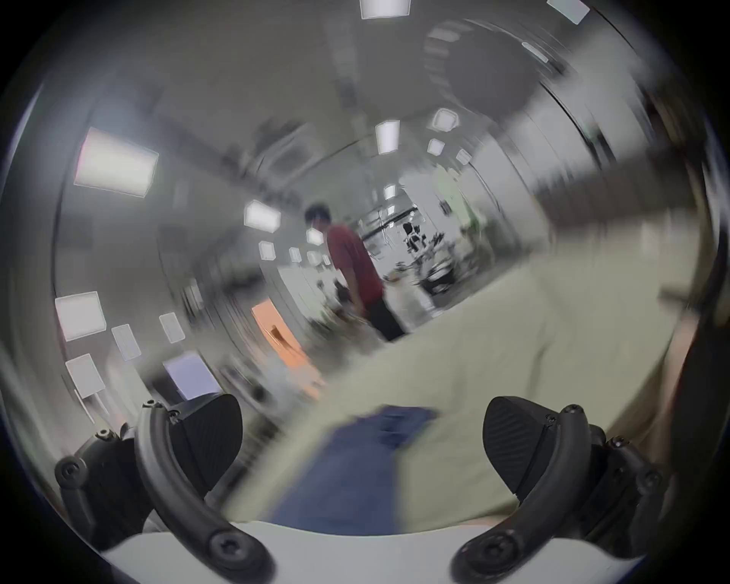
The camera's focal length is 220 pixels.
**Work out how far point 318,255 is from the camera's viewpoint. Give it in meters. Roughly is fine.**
8.4 m.

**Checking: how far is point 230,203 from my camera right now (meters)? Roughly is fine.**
5.4 m.

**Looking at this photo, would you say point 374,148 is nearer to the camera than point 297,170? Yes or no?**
No.

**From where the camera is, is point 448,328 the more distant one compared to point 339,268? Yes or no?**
No.

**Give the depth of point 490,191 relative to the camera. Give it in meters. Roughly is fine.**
3.0 m.

